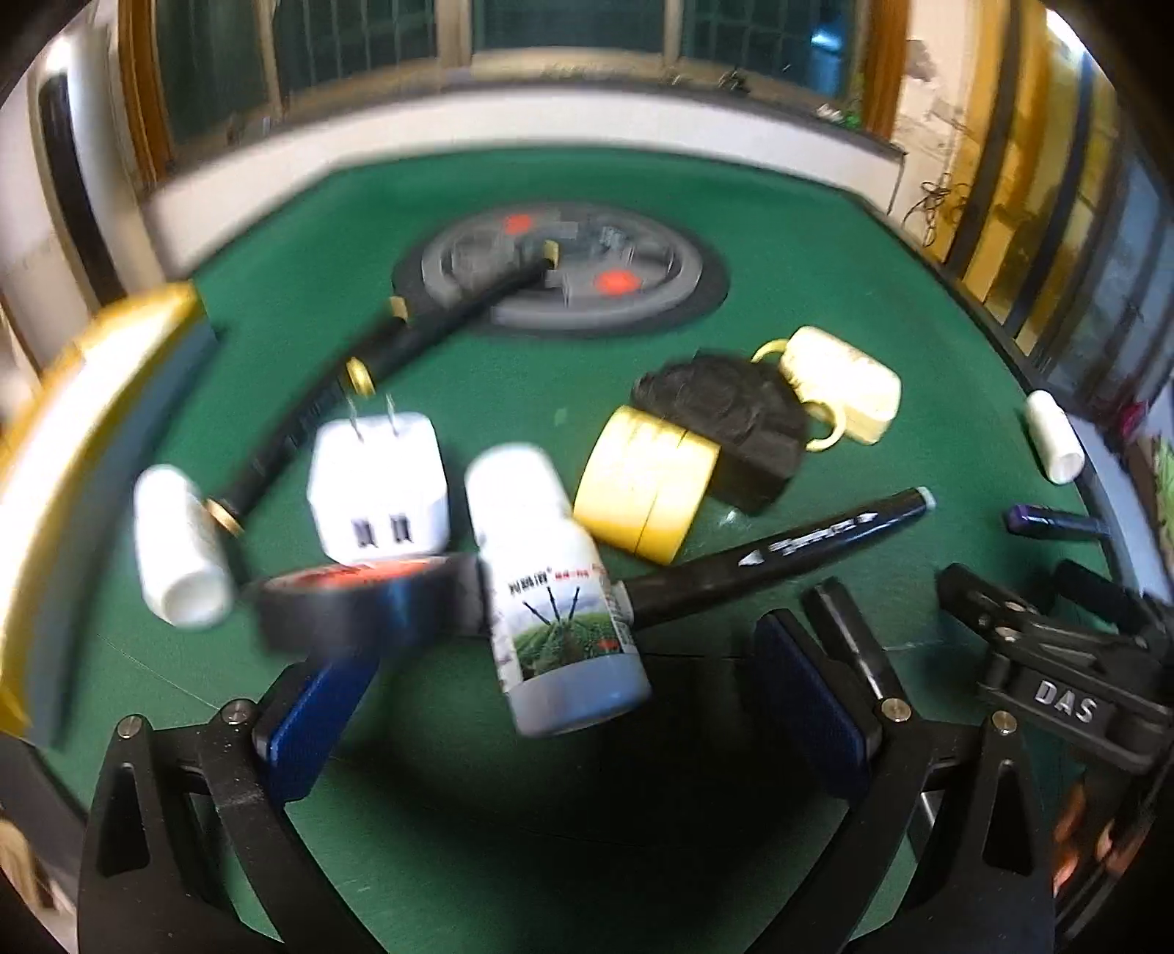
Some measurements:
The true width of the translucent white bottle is 1.2 in.
